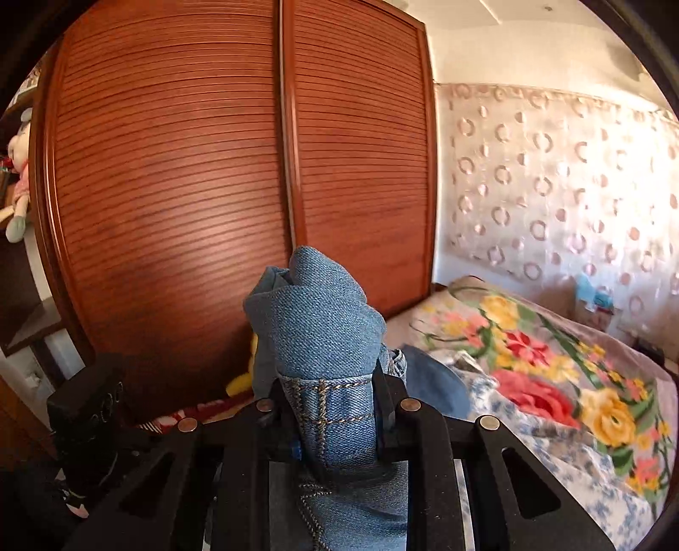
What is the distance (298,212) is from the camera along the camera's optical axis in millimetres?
803

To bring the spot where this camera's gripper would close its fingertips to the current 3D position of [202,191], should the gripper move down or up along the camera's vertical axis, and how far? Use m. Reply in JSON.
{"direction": "up", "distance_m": 0.306}

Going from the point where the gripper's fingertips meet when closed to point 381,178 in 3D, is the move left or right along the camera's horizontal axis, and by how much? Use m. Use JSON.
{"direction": "right", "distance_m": 0.167}

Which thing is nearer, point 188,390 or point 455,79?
point 188,390

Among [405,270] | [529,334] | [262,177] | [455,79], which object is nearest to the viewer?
[262,177]

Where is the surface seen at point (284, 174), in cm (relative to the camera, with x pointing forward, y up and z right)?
(75.4, 35.6, -15.9)

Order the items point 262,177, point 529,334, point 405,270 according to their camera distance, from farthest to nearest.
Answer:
point 405,270 → point 529,334 → point 262,177

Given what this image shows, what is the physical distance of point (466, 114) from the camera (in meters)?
1.570

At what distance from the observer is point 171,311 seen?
66.7cm

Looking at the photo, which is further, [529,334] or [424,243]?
[424,243]

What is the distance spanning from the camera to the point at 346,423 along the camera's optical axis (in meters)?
0.078

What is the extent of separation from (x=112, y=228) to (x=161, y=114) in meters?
0.324

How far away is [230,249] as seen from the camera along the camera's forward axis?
730mm

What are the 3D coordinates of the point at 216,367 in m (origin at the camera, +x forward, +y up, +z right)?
(0.813, -0.254, -0.404)

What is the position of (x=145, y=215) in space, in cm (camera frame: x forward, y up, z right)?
(54.6, 19.8, -49.5)

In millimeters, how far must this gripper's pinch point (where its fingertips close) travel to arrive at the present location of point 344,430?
52

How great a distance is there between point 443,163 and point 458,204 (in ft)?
1.228

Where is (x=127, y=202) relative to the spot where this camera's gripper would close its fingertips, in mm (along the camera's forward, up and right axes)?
(374, 264, -536)

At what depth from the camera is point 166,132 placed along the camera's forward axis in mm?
501

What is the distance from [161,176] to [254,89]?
364 mm

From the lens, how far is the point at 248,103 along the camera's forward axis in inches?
23.61

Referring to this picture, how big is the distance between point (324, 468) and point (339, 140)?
0.911 m

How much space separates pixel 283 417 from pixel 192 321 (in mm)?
761

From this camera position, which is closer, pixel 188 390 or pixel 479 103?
pixel 188 390

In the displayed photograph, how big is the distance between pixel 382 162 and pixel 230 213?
0.594 m

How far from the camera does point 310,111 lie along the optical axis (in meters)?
0.695

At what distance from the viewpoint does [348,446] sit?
77 mm
